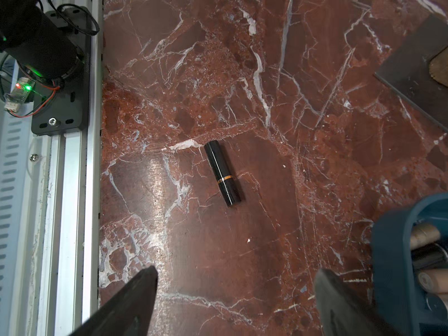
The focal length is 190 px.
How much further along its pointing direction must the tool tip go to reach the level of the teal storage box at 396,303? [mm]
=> 38 mm.
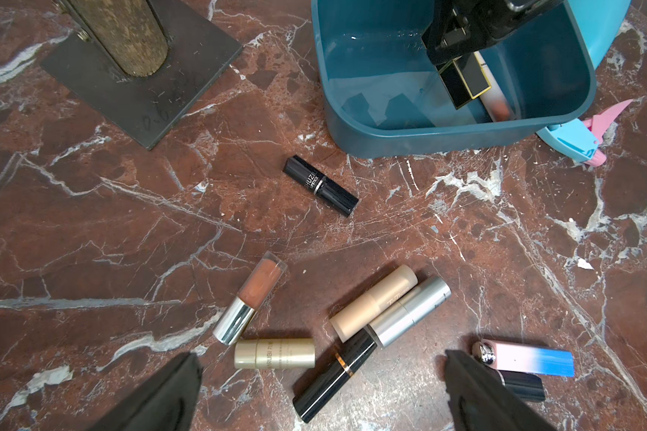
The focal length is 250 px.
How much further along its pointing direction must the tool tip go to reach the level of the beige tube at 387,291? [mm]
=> 108 mm.
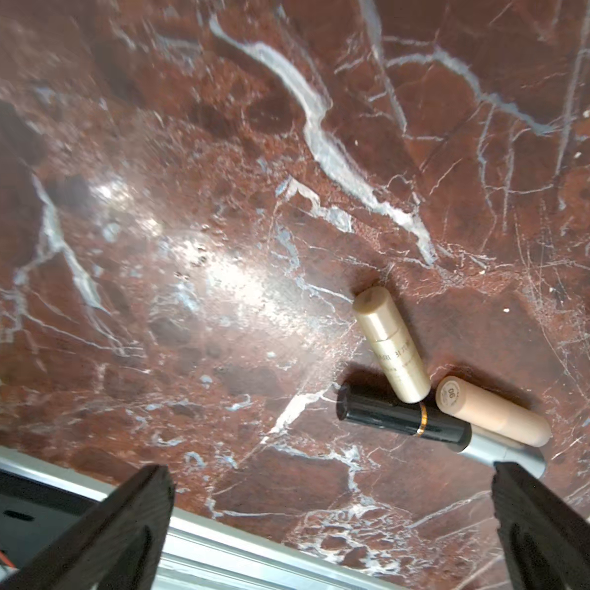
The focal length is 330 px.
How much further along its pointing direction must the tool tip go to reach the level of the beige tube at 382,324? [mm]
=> 68 mm.
